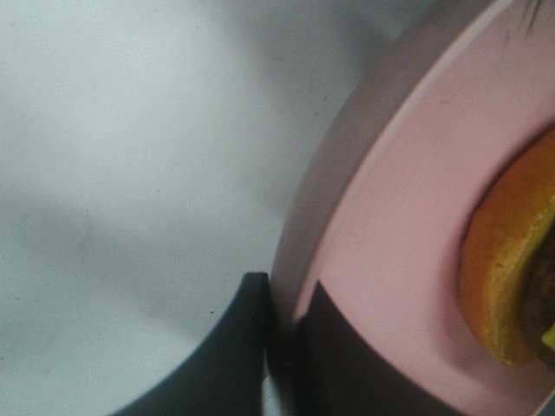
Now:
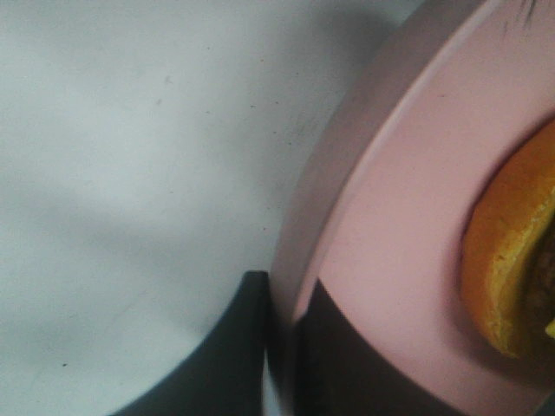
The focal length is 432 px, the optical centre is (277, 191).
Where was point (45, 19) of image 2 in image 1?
[268, 53]
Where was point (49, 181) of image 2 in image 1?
[240, 169]
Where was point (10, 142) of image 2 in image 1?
[226, 137]
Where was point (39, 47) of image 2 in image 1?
[260, 72]
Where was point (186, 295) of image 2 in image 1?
hidden
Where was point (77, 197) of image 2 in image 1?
[253, 183]
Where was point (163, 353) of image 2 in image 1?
hidden
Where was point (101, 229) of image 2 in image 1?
[260, 210]
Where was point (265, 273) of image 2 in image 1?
on the gripper
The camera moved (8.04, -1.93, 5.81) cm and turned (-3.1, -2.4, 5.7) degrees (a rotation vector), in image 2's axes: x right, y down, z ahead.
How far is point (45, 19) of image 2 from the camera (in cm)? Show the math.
Match in image 1: (268, 53)
Lens distortion: small
Without the rotation = (268, 53) rotated by (3.1, 2.4, -5.7) degrees = (271, 28)
Parallax in x = 271 − 45 = 226 px
Pixels from centre = 271 − 277 = -6 px
Depth = (focal length × move right − pixels from centre × move ahead) ÷ parallax = (432 × 8.04 − (-6) × 5.81) ÷ 226 = (3473.28 − (-34.86)) ÷ 226 = 3508.14 ÷ 226 = 15.5 cm
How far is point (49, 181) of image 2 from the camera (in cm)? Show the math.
Match in image 1: (240, 169)
Lens distortion: small
Without the rotation = (240, 169) rotated by (3.1, 2.4, -5.7) degrees = (255, 149)
Parallax in x = 255 − 49 = 206 px
Pixels from centre = 255 − 277 = -22 px
Depth = (focal length × move right − pixels from centre × move ahead) ÷ parallax = (432 × 8.04 − (-22) × 5.81) ÷ 206 = (3473.28 − (-127.82)) ÷ 206 = 3601.1 ÷ 206 = 17.5 cm
